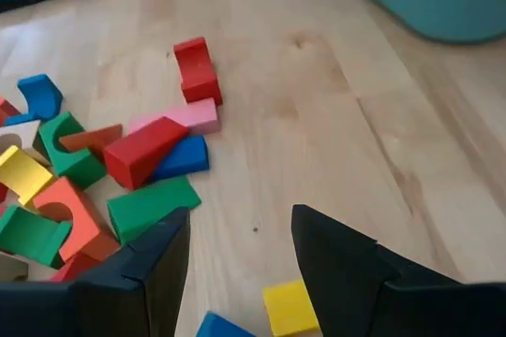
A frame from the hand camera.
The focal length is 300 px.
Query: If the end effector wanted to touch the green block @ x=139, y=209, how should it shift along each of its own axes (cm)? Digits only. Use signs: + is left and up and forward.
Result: 6.1, -4.0, 8.9
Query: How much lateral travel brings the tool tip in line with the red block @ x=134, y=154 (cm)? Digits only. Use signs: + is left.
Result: 6.5
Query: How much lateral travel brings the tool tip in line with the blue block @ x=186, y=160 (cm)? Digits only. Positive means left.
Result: 3.0
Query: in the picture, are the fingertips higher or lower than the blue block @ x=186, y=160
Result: lower
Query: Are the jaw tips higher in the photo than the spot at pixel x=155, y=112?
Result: no
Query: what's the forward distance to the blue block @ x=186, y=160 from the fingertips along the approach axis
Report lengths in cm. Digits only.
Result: 11.9
